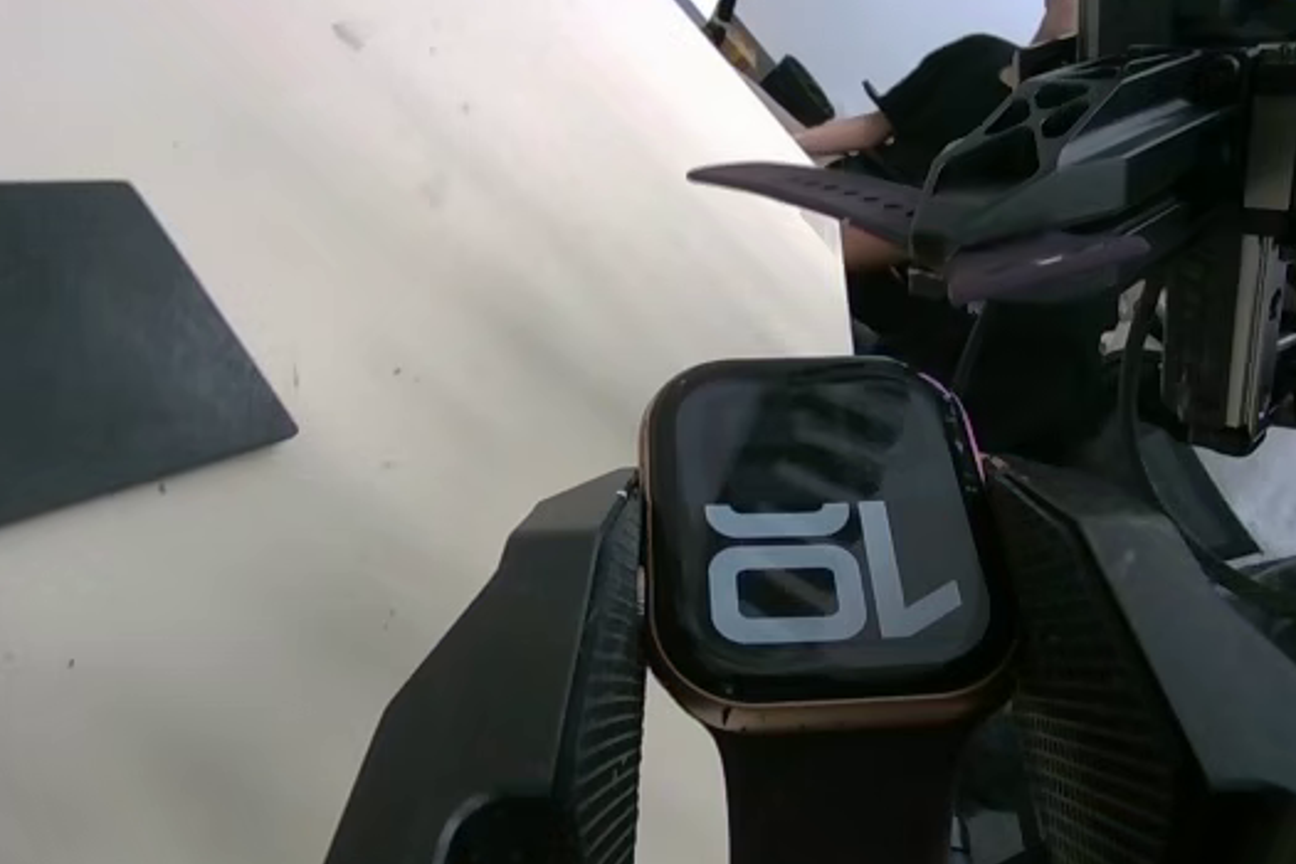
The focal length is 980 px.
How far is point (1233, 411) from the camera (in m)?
0.18
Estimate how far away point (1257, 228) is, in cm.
14.5
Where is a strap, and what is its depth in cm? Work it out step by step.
Position in the image: (840, 815)
Opposite edges: (731, 861), (946, 861)
Size in pixels = 946 - 731 = 215 px
Real size ≈ 2.0 cm
Distance = focal length × real size / size in pixels = 980 × 2.0 / 215 = 9.1 cm
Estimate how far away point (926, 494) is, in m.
0.10
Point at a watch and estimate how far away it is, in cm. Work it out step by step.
Position in the image: (830, 613)
Opposite edges: (664, 684), (1004, 670)
Size in pixels = √((1004 - 664)² + (684 - 670)²) = 340 px
Real size ≈ 2.9 cm
Distance = focal length × real size / size in pixels = 980 × 2.9 / 340 = 8.4 cm
